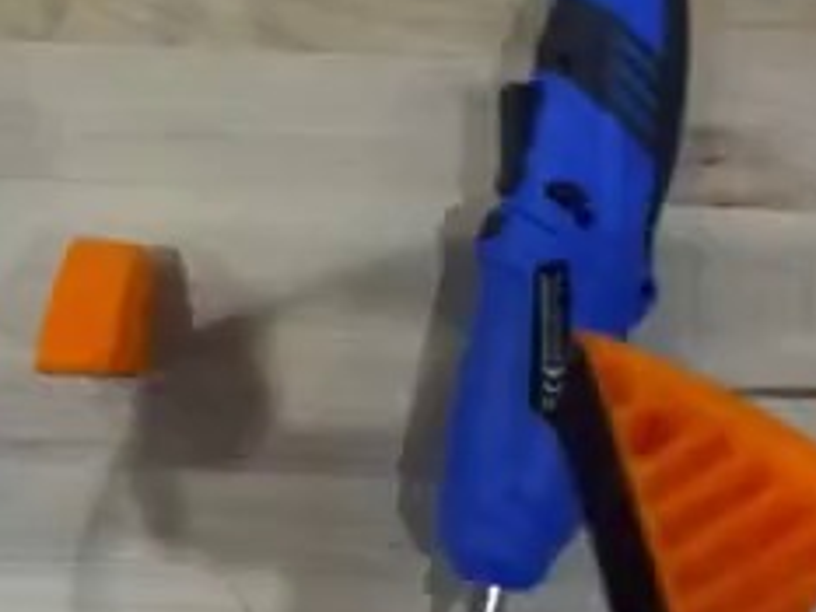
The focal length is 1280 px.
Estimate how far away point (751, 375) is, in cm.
41.0
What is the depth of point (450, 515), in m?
0.377
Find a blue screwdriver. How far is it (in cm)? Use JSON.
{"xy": [555, 225], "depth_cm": 37.5}
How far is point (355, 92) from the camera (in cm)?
41.9
